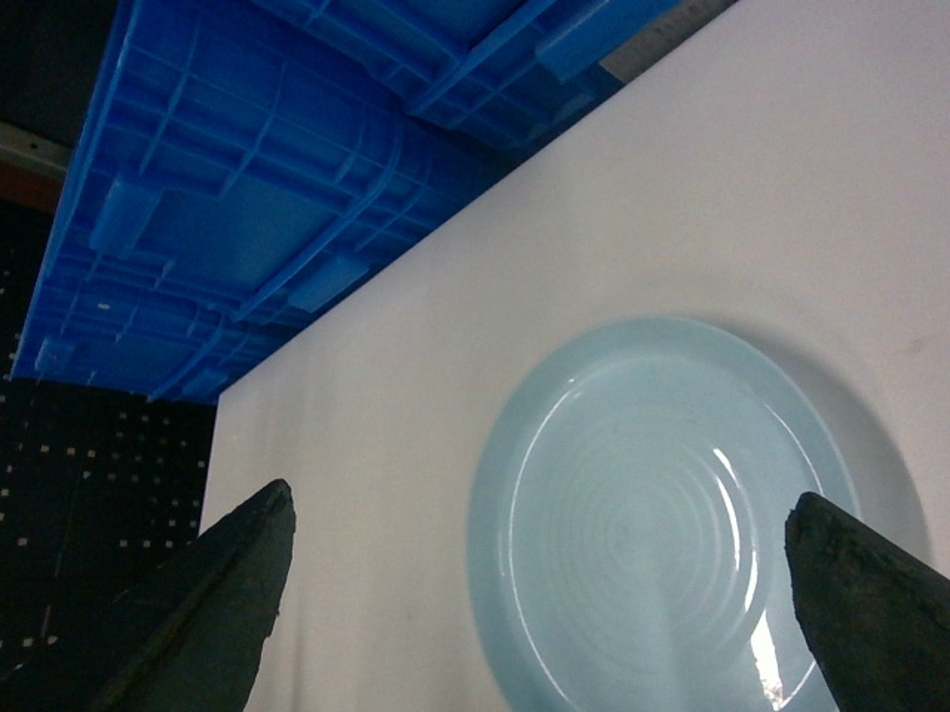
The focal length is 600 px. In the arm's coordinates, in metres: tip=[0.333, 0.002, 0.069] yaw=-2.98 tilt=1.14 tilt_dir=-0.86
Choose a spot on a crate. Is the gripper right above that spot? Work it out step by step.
Crate: pixel (506, 73)
Going straight down, the gripper lands at: (857, 551)
Offset right in the picture: about -0.123 m
Offset up in the picture: about 0.274 m
Picture right, in the arm's axes = (cos(yaw), sin(yaw)) = (cos(-2.98), sin(-2.98)) = (-0.987, -0.161)
Picture up, in the arm's axes = (-sin(yaw), cos(yaw)) = (0.161, -0.987)
Move = offset right * picture right + offset up * picture up = -0.123 * (-0.987, -0.161) + 0.274 * (0.161, -0.987) = (0.166, -0.251) m
New position = tip + move = (0.333, 0.002) + (0.166, -0.251) = (0.499, -0.249) m
Distance to move = sqrt(0.166^2 + (-0.251)^2) = 0.301 m
Lined up (within 0.02 m)? 0.301 >= 0.02, so no
